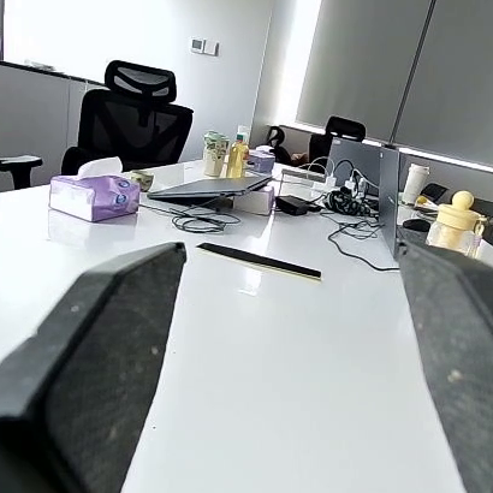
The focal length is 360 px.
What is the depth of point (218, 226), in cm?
74.5
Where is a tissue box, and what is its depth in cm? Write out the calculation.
Pixel: (87, 197)
Edges: (94, 177), (94, 221)
Size in pixels = 221 - 177 = 44 px
Actual size ≈ 8.0 cm
Distance from the camera = focal length * actual size / size in pixels = 360 * 8.0 / 44 = 65.5 cm
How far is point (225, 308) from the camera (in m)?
0.46
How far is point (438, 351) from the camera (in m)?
0.08
